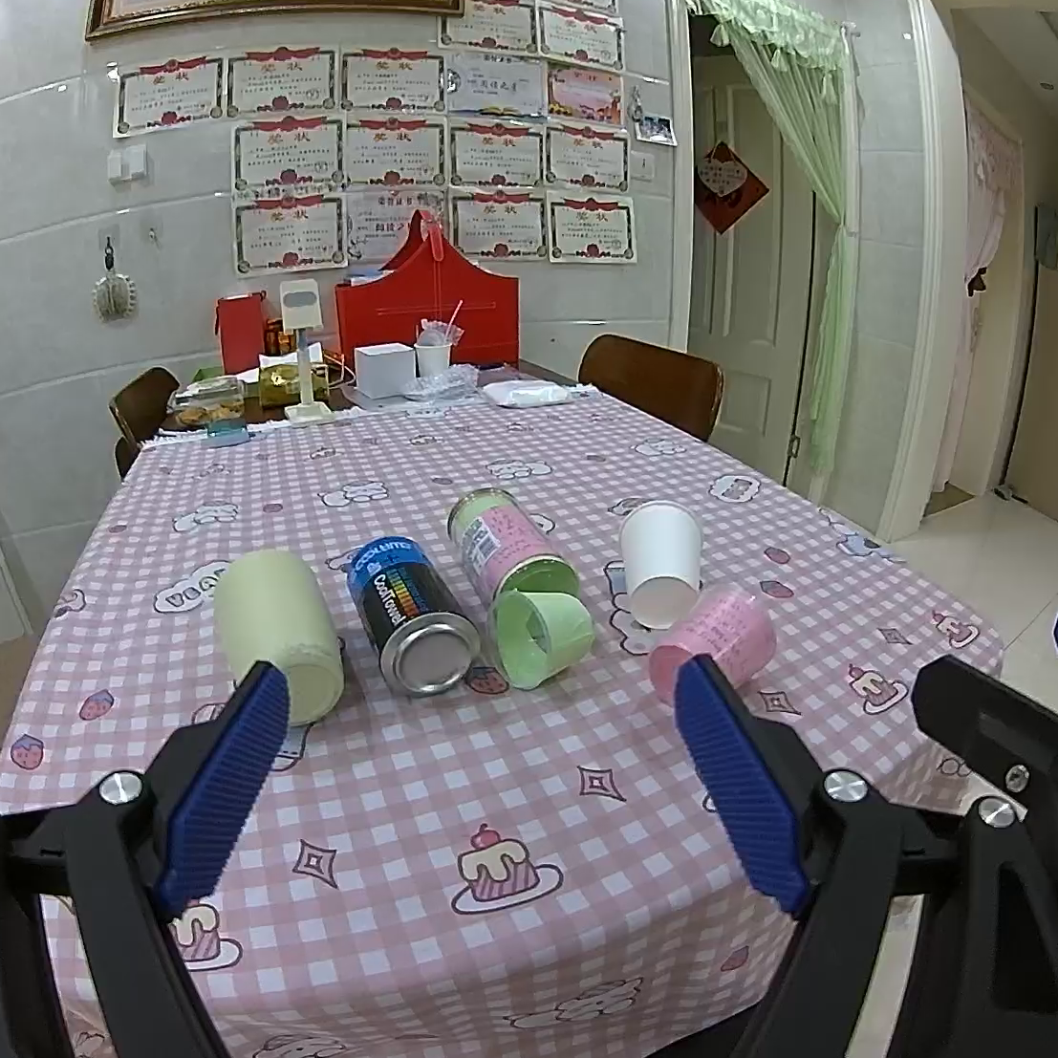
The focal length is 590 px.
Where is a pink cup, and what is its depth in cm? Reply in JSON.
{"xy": [725, 628], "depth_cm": 33.5}
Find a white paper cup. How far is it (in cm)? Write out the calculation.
Pixel: (662, 537)
Edges: (624, 565), (699, 565)
Size in the image = 699 − 624 = 75 px
Real size ≈ 5.7 cm
Distance from the camera = focal length × real size / size in the image = 590 × 5.7 / 75 = 44.8 cm
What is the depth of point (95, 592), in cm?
46.0
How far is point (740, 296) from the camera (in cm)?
227.8
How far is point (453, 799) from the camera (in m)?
0.292
